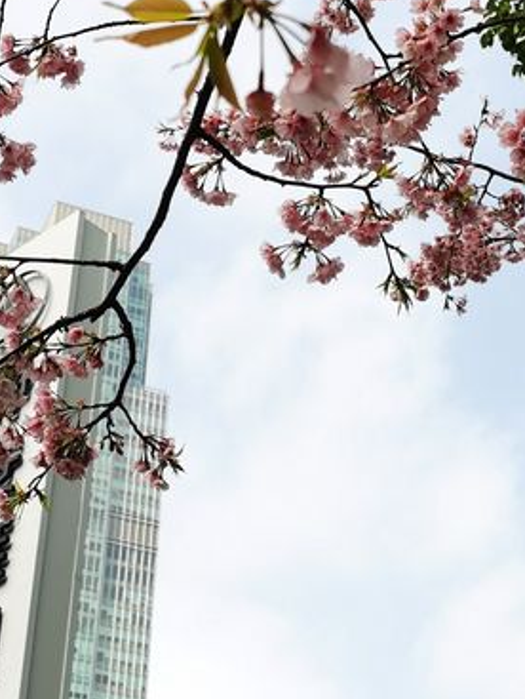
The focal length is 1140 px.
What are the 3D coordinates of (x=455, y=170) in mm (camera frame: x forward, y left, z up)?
(4497, -771, 714)

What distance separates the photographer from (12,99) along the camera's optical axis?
4.44 metres

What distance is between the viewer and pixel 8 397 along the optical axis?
362 cm

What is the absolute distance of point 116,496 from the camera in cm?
6178

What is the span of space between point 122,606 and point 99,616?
1.37 metres

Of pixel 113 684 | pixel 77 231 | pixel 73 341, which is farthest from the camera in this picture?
pixel 113 684

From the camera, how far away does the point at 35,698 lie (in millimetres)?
6965

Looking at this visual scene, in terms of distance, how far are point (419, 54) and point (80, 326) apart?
154 cm

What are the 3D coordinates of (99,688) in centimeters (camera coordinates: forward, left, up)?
(5648, 787, -1648)

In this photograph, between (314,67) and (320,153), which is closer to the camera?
(314,67)

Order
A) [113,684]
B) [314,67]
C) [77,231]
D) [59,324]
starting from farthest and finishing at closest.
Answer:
[113,684], [77,231], [59,324], [314,67]

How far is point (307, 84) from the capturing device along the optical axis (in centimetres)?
111

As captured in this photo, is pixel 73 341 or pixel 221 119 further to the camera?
pixel 221 119

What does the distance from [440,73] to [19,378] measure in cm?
187

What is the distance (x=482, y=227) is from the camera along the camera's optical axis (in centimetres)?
492

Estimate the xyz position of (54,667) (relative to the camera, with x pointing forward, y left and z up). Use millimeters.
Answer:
(7098, 1266, -1939)

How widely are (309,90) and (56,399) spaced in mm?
3325

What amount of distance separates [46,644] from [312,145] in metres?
4.31

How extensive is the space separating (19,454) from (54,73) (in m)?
1.50

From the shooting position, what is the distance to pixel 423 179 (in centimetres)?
471

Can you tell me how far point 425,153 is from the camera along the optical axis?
4139 millimetres

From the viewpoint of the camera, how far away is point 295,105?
1.13 meters

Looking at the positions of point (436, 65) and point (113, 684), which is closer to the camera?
point (436, 65)
